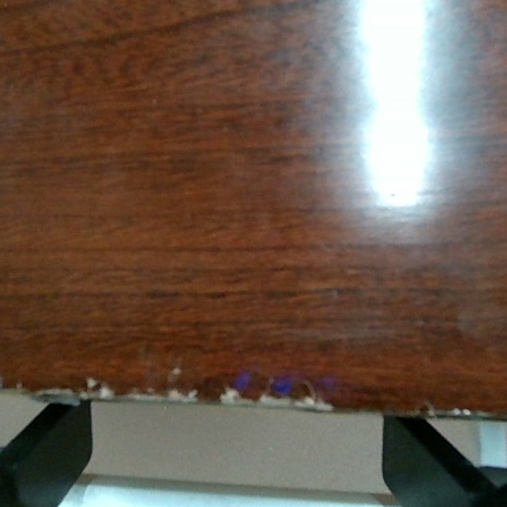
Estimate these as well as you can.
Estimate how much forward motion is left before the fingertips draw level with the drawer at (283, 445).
Approximately 0.117 metres
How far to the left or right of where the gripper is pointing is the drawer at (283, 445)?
0.016 metres to the right
